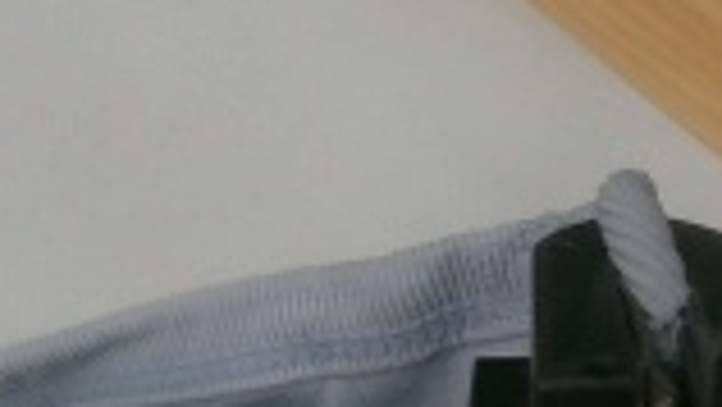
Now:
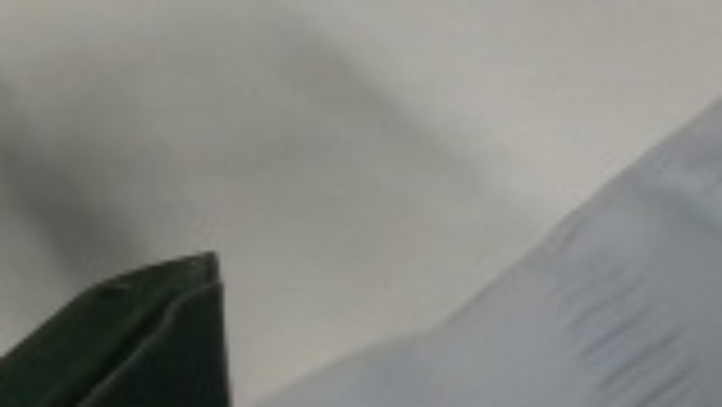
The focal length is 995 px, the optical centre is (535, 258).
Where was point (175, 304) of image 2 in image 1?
on the gripper
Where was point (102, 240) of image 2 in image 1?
out of view
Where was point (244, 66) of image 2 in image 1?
out of view
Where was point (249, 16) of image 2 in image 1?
out of view
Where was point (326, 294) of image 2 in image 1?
out of view
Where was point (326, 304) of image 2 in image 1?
out of view
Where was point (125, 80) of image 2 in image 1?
out of view
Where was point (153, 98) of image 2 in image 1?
out of view
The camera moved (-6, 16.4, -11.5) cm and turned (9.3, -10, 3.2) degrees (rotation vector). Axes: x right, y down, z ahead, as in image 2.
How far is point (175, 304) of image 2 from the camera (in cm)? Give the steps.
Same point in image 1: it moves with the camera, so can't triangulate
Estimated depth ≈ 8.2 cm
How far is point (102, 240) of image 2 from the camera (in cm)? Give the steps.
Same point in image 1: out of view, so can't triangulate
Estimated depth ≈ 31.2 cm
